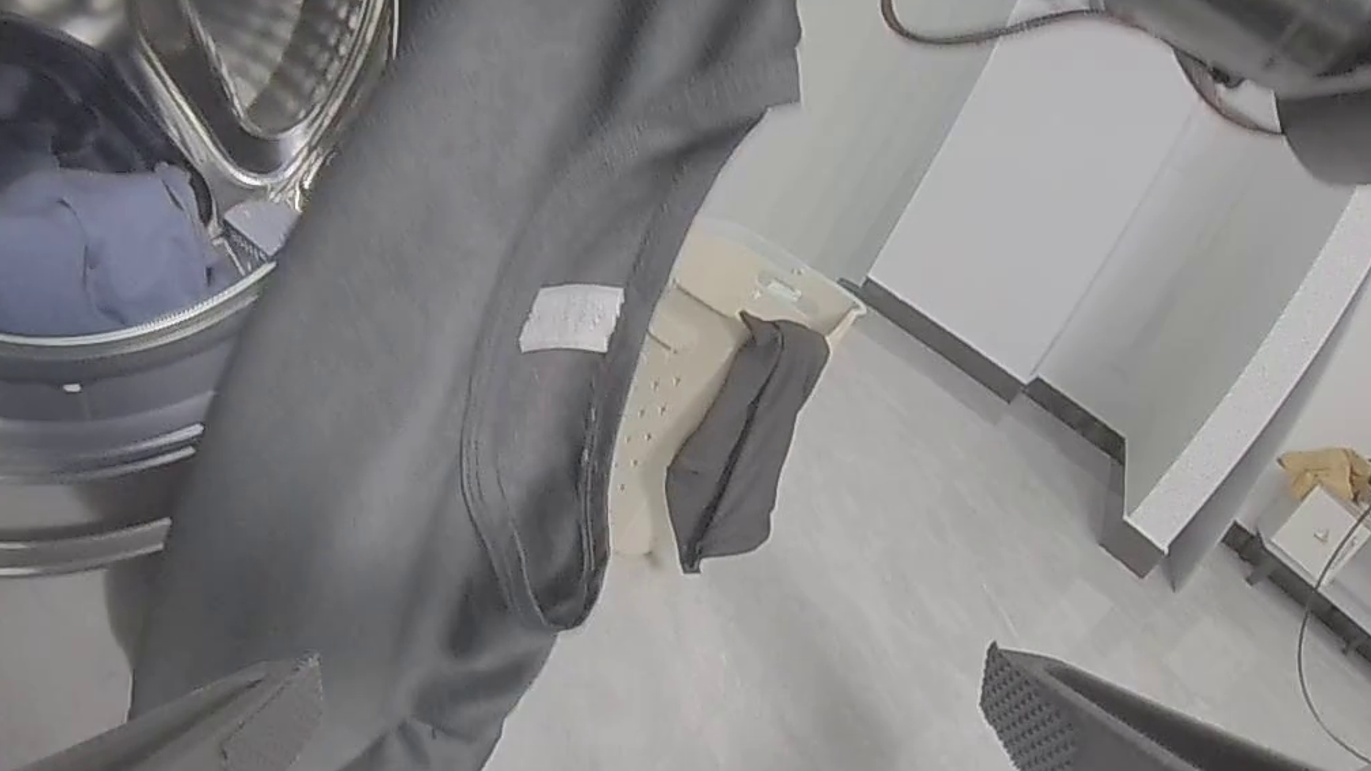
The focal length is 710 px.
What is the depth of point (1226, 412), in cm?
132.0
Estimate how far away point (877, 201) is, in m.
2.239
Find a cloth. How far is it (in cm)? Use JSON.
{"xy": [724, 480], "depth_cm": 72.8}
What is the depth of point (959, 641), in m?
0.972
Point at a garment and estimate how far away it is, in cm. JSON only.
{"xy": [397, 487], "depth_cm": 20.6}
